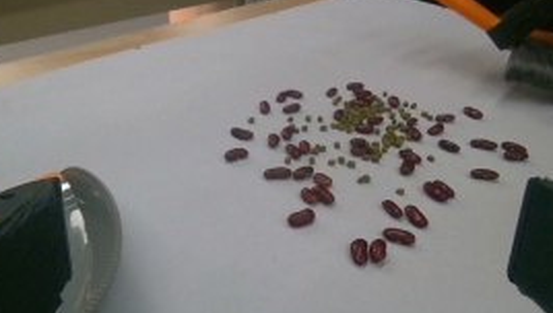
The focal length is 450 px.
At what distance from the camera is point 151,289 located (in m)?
0.206

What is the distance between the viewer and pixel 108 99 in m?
0.369

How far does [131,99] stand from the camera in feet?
1.218

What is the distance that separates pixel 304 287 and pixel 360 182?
0.095m

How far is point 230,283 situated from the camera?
0.698 ft

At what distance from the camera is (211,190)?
27.3 centimetres

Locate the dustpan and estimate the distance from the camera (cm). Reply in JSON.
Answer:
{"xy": [83, 248], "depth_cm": 22.1}

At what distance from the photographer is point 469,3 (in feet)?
1.403

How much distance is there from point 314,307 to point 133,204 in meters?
0.122

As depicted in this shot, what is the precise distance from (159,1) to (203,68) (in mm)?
1380

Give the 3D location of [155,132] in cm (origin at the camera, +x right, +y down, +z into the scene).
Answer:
(-9.0, -1.7, 32.8)

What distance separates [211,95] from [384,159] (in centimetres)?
15.8

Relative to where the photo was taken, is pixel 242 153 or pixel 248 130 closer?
pixel 242 153

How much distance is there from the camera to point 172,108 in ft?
1.189

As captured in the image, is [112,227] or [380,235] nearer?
[112,227]

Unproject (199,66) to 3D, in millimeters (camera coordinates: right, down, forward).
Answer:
(-76, -86, 436)

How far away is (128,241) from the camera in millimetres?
231

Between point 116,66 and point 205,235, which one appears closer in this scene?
point 205,235
